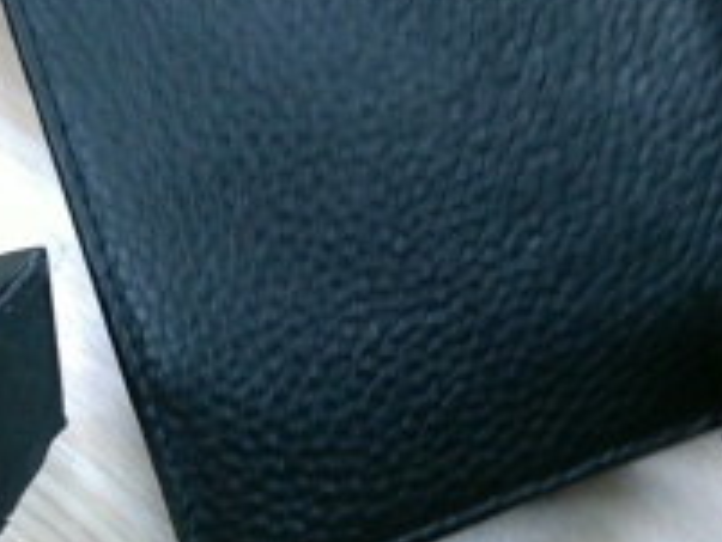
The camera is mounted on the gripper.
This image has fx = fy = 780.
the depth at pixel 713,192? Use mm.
Maybe 98 millimeters.
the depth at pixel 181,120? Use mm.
Maybe 93 millimeters.
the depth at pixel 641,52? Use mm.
Maybe 99 millimeters.
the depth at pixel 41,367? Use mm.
Maybe 79 millimeters.
